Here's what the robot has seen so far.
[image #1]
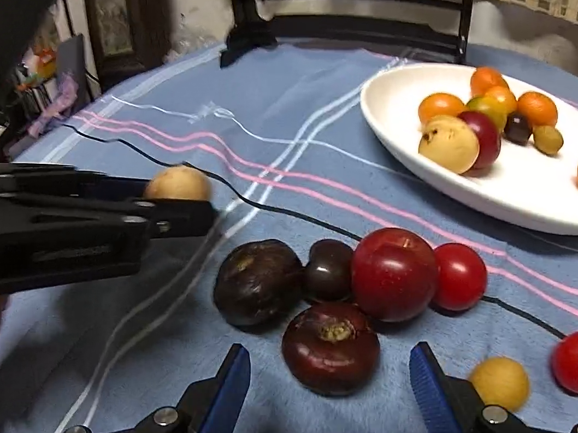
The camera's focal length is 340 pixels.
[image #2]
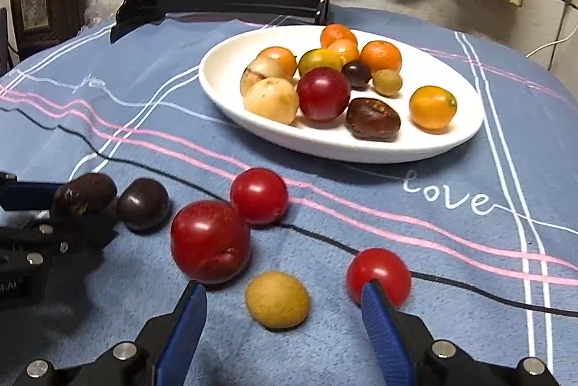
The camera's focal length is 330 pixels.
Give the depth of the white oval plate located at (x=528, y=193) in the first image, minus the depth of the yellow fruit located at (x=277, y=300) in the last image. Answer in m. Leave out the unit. 0.082
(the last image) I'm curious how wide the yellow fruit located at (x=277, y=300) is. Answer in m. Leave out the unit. 0.026
